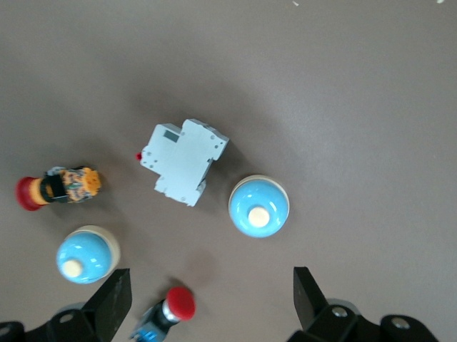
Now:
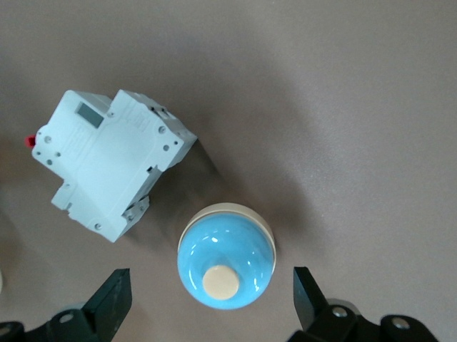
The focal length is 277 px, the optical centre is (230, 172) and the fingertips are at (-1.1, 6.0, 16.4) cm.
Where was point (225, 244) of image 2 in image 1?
[257, 197]
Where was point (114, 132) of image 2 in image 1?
[186, 143]
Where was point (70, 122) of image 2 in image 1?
[160, 142]
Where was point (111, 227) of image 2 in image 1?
[191, 197]
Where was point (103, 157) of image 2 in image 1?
[181, 158]
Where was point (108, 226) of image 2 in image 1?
[189, 197]
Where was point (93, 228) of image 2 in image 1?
[180, 200]
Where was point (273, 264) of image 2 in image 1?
[287, 207]
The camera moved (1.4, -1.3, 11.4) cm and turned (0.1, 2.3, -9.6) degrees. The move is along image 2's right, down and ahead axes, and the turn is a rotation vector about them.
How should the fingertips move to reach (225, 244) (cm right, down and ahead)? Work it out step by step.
Match in image 1: (257, 197)
Lens distortion: small
Without the rotation = (257, 197) rotated by (-0.1, -2.3, 9.6) degrees = (241, 201)
Disparity in y = 201 - 244 = -43 px
Pixels from centre = 201 - 172 = 29 px
Depth = (focal length * move down - pixels from centre * move ahead) / disparity = (277 * (-1.3) - 29 * 11.4) / (-43) = (-360.1 - 330.6) / (-43) = -690.7 / (-43) = 16.1 cm
Right of the camera = (x - centre x) * depth / focal length = (225 - 230) * 16.1 / 277 = -0.3 cm
Down from the camera = (y - centre y) * depth / focal length = (244 - 172) * 16.1 / 277 = 4.2 cm
Offset = (right, down, depth) - fingertips = (-0.3, 4.2, 16.1) - (-1.1, 6.0, 16.4) = (0.8, -1.8, -0.3) cm
Is that point where the fingertips would close? maybe
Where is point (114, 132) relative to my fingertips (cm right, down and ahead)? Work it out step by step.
Match in image 1: (186, 143)
Lens distortion: small
Without the rotation = (186, 143) rotated by (-0.1, -2.3, 9.6) degrees = (180, 135)
Disparity in x = 180 - 114 = 66 px
Pixels from centre = 180 - 230 = -50 px
Depth = (focal length * move right - pixels from centre * move ahead) / disparity = (277 * 1.4 - (-50) * 11.4) / 66 = (387.8 - (-570)) / 66 = 957.8 / 66 = 14.5 cm
Right of the camera = (x - centre x) * depth / focal length = (114 - 230) * 14.5 / 277 = -6.1 cm
Down from the camera = (y - centre y) * depth / focal length = (132 - 172) * 14.5 / 277 = -2.1 cm
Offset = (right, down, depth) - fingertips = (-6.1, -2.1, 14.5) - (-1.1, 6.0, 16.4) = (-5.0, -8.1, -1.9) cm
Is that point where the fingertips would close? no
